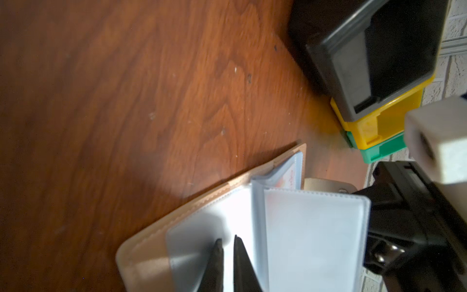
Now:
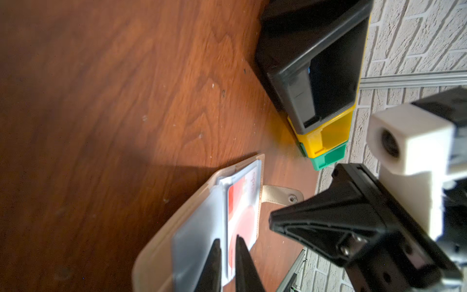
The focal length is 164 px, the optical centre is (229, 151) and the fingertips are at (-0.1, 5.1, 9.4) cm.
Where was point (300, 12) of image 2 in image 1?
out of view
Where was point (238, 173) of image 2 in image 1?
[276, 170]
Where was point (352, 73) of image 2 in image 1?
[429, 33]
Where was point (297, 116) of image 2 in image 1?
[345, 99]
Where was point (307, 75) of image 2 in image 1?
[362, 41]
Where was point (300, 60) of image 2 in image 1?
[354, 21]
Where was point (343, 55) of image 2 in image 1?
[417, 7]
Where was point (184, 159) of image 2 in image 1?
[204, 161]
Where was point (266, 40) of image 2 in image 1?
[303, 4]
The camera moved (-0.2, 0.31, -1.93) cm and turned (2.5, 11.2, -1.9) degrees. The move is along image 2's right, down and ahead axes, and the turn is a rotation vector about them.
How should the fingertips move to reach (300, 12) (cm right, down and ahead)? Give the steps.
In image 1: out of view, so can't triangulate
Depth ≈ 12.3 cm
Right of the camera ≈ 5.3 cm
Down from the camera ≈ -9.8 cm
Offset = (right, down, depth) − fingertips = (5.3, -9.8, 12.3) − (-0.1, 5.1, 9.4) = (5.4, -14.9, 2.9) cm
If I closed now, would that point be between the fingertips? no
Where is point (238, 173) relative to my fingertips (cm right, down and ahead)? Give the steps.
In image 1: (276, 170)
Lens distortion: small
With the camera's turn undone = (276, 170) rotated by (-2.5, -11.2, 1.9) degrees = (242, 178)
Parallax in y = 178 − 173 = 5 px, too small to triangulate
Depth ≈ 13.9 cm
Right of the camera ≈ 0.8 cm
Down from the camera ≈ 1.7 cm
Offset = (right, down, depth) − fingertips = (0.8, 1.7, 13.9) − (-0.1, 5.1, 9.4) = (0.9, -3.4, 4.5) cm
If I closed now, would that point be between the fingertips? no
